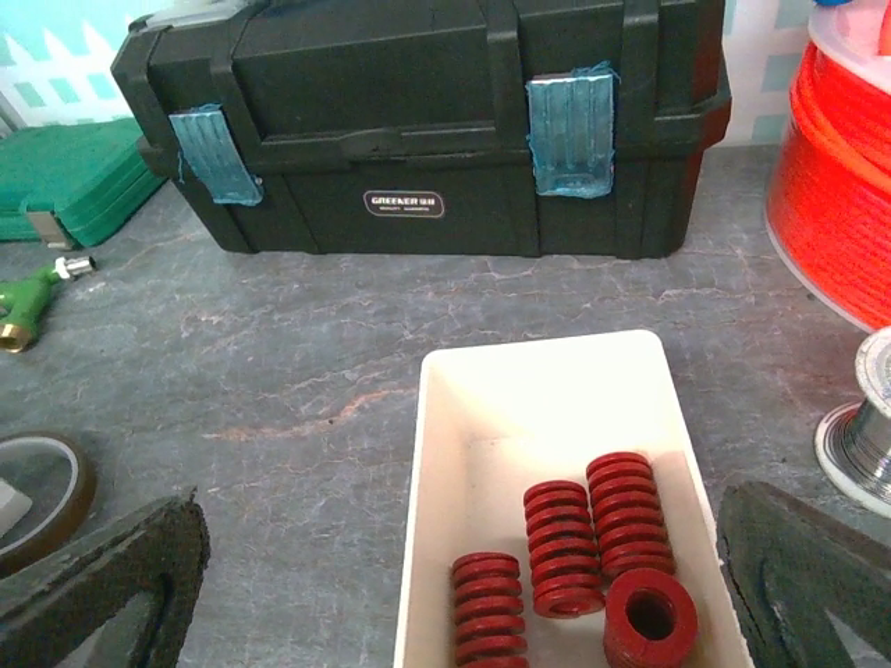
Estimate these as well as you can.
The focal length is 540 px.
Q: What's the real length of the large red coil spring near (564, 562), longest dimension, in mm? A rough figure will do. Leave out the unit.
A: 56
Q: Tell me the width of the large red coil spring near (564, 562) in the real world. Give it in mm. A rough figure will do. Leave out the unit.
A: 28
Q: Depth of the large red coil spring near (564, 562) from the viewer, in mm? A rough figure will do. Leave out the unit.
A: 217
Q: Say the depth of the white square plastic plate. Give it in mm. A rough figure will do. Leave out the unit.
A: 284
